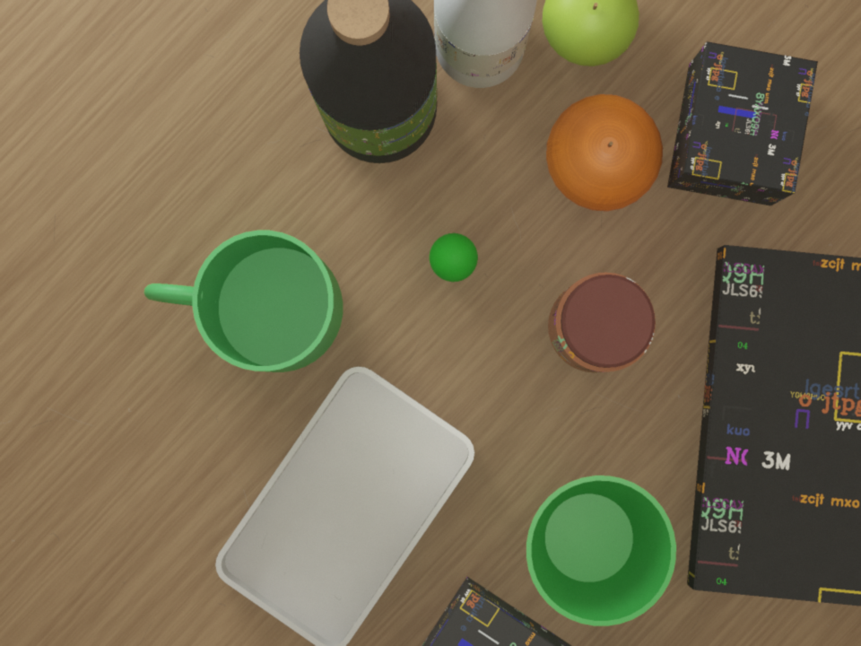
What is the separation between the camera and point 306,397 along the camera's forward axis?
1142 millimetres

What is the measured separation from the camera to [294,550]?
1136 millimetres

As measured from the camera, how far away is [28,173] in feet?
3.77

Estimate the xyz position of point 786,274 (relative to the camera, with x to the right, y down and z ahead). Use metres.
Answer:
(0.228, -0.031, 1.112)

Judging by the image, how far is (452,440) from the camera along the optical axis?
113.8 cm

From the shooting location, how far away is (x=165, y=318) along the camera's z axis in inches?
45.06

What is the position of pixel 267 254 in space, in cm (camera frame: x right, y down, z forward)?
(-10.7, -4.5, 114.1)

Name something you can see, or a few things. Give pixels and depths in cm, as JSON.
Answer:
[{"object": "jar", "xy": [602, 323], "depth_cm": 104.0}, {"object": "ball", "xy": [453, 257], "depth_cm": 111.3}]

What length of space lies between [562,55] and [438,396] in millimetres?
236

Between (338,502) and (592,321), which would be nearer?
(592,321)

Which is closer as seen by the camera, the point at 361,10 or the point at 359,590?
the point at 361,10

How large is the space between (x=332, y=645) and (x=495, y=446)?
166mm

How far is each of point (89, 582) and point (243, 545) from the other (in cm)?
10.4

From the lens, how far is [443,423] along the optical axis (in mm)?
1117

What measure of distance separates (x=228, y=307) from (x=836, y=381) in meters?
0.40

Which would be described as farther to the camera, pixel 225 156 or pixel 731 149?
pixel 225 156

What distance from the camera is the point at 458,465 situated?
1137mm

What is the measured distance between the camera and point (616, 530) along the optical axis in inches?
44.64
